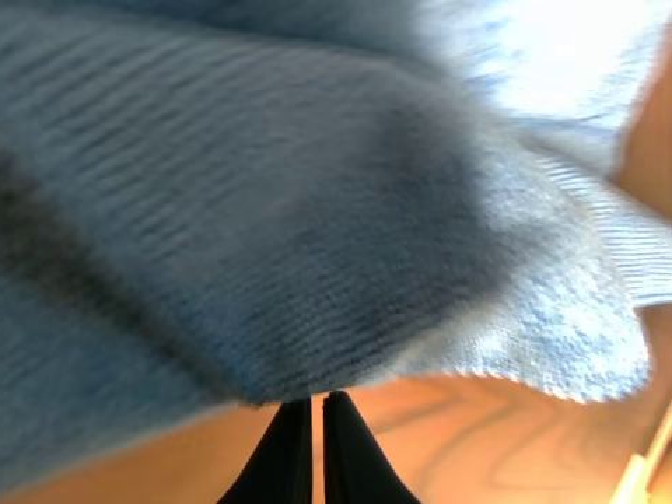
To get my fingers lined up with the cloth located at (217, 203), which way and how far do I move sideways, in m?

Something like 0.017 metres to the left.

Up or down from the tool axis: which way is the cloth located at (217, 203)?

Shift up.

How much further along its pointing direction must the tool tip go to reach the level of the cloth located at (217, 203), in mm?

Still 15 millimetres.

